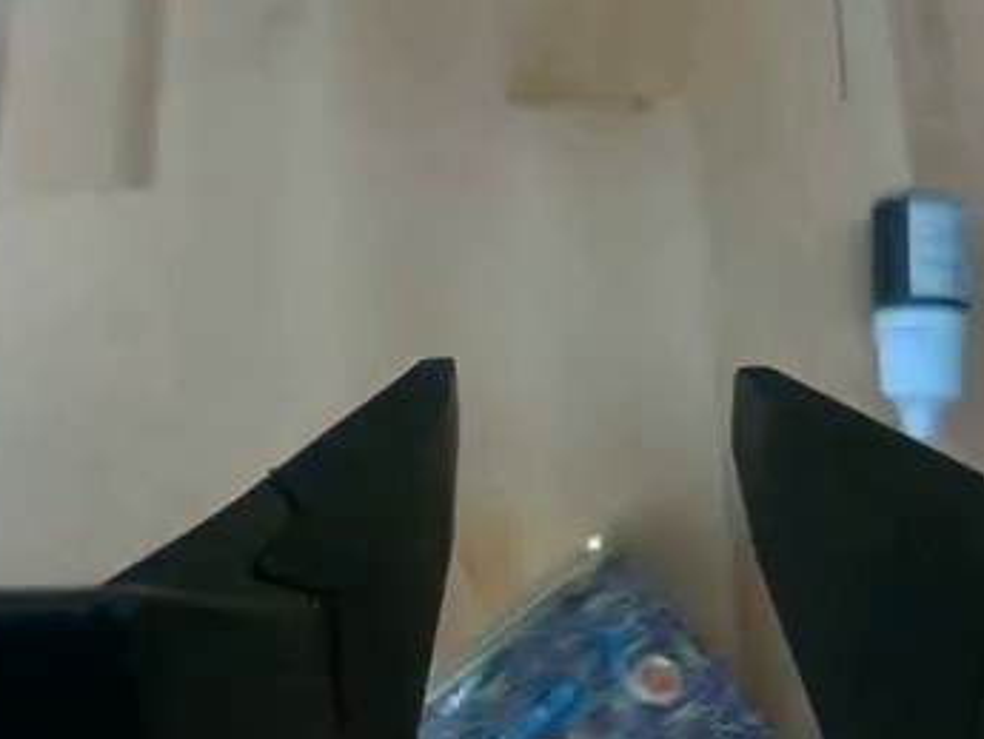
To move the small bottle @ 919,263 farther from the middle of the picture, which way would it have to go, right or left?

Right

Which way should the small bottle @ 919,263 be pushed to move it toward the middle of the photo, left or right?

Left

